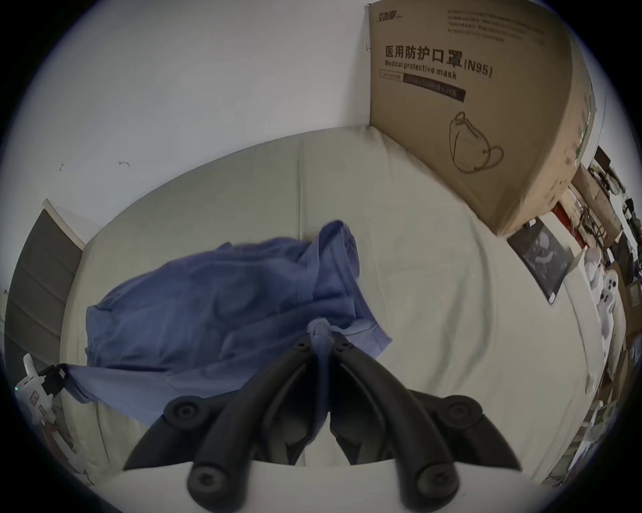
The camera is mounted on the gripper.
Checking: how far is the spot at (x=271, y=331) from my camera right now?
19.2 centimetres
what is distance of the spot at (x=464, y=230) to the camera
27.3 centimetres
Depth of the spot at (x=239, y=163) from the viewer?
46.6 centimetres
How far does the spot at (x=335, y=299) lie from the point of view of this shot?
19.8 centimetres
which is deeper the spot at (x=461, y=333) or the spot at (x=176, y=269)
The spot at (x=176, y=269)
At what distance from the camera does the spot at (x=269, y=306) appear?
21.2 centimetres
